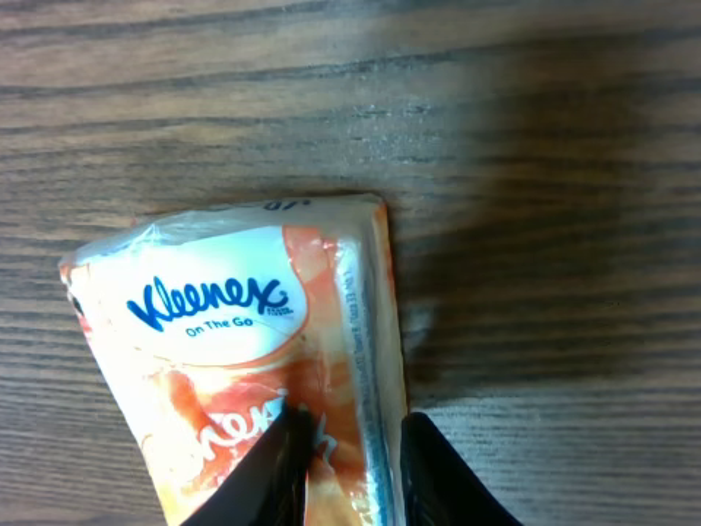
The gap from the gripper tips to the packet is around 40 mm.
